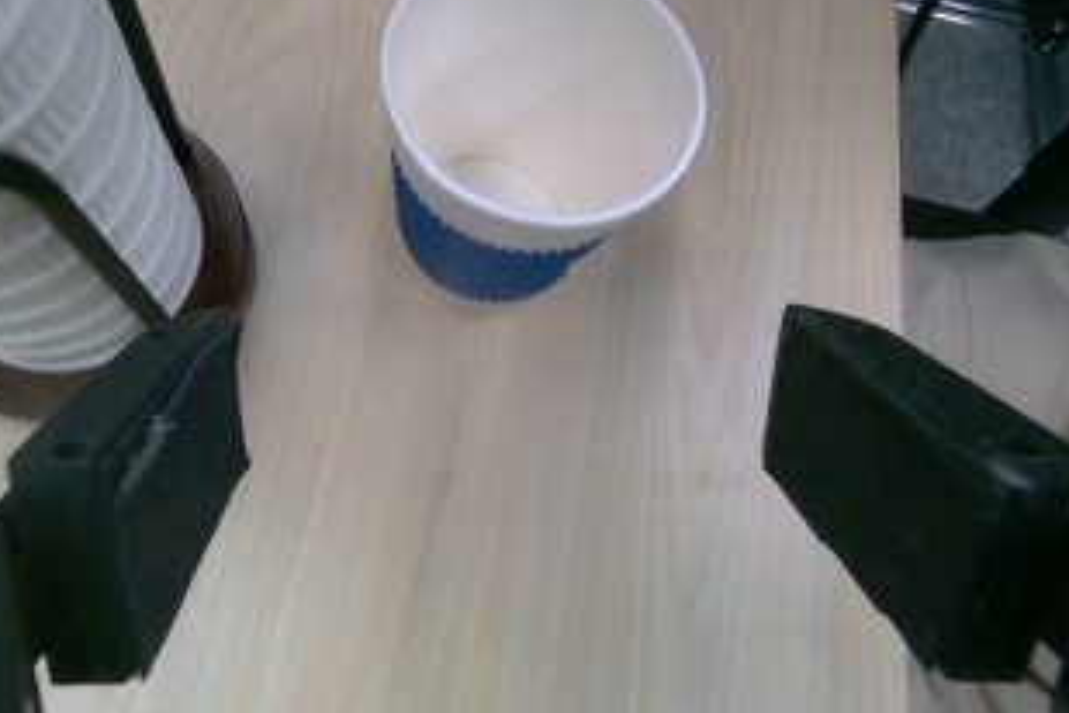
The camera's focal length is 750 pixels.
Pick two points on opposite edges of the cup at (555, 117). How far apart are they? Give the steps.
Physical size ~ 7.4 cm
Edges: (391, 137), (704, 100)
Size in pixels = sqrt((704 - 391)**2 + (137 - 100)**2) = 315 px
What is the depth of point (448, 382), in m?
0.242
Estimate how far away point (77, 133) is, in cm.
14.3
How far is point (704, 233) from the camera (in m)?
0.271
